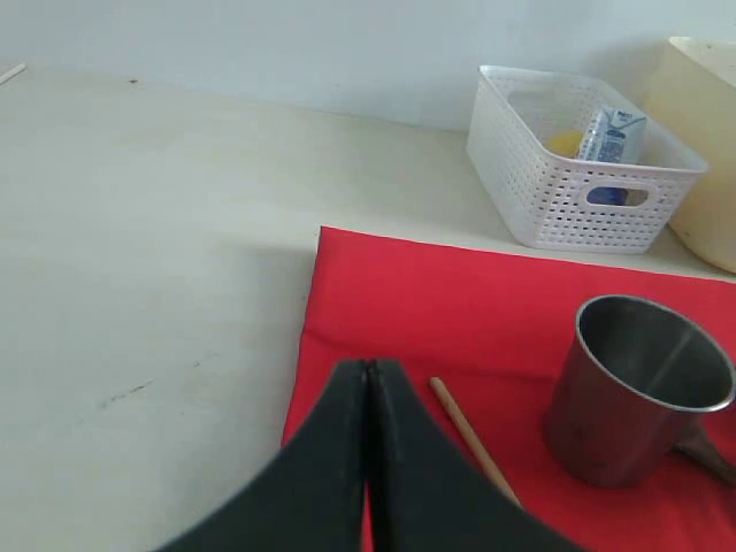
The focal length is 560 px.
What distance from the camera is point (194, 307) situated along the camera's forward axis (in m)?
0.374

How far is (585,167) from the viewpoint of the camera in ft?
1.431

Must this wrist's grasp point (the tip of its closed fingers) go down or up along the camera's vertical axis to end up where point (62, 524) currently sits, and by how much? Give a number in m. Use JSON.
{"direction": "down", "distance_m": 0.090}

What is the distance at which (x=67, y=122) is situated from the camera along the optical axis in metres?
0.553

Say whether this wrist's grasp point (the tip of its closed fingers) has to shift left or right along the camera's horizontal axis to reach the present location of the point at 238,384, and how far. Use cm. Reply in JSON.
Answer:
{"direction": "left", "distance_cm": 7.5}

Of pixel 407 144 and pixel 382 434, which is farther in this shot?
pixel 407 144

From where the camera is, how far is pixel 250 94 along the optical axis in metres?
0.658

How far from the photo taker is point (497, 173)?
53.6 cm

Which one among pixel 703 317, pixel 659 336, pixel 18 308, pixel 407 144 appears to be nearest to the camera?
pixel 659 336

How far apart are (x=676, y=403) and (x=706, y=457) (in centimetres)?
4.9

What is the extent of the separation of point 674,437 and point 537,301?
0.495 ft

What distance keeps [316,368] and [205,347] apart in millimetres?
73

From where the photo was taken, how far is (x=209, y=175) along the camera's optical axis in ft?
1.680

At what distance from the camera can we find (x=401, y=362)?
35.0 centimetres

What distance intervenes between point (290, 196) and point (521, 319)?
0.745 ft

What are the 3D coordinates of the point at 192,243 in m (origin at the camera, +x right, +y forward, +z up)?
(-0.131, 0.429, 0.005)

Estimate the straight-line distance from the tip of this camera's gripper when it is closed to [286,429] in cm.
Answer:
18.8

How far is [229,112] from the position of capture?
0.625 meters

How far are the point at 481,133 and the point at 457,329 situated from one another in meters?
0.270

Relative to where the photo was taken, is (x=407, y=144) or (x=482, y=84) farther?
(x=407, y=144)

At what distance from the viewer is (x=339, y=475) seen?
0.244 feet

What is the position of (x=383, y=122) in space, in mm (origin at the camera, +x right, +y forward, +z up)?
(20, 665, 150)

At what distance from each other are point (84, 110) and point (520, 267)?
0.454 metres

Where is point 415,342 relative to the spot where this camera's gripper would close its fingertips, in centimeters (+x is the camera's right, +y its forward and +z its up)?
(3.0, 24.4, -2.7)

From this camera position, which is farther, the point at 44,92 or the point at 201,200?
the point at 44,92

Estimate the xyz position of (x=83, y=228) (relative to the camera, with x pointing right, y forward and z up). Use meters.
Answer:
(-0.210, 0.424, 0.016)

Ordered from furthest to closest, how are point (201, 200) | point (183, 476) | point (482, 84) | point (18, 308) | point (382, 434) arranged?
point (482, 84)
point (201, 200)
point (18, 308)
point (183, 476)
point (382, 434)
